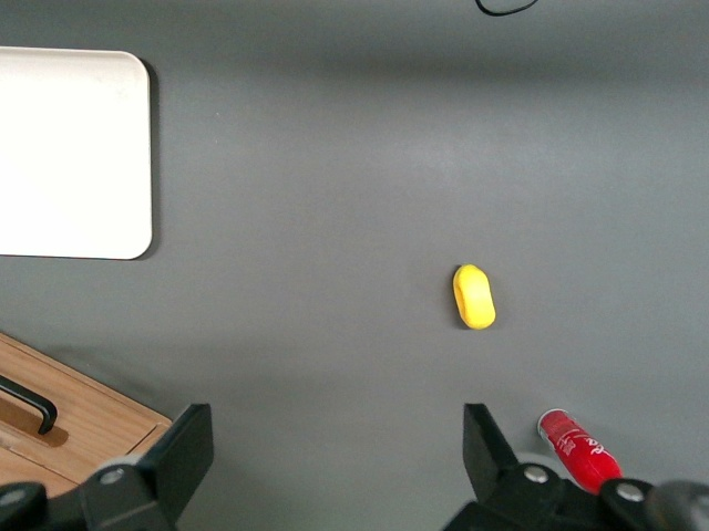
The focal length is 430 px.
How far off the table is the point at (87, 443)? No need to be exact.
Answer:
11 cm
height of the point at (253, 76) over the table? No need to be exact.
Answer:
0 cm
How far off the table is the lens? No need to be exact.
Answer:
57 cm
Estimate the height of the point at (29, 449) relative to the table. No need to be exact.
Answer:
14 cm
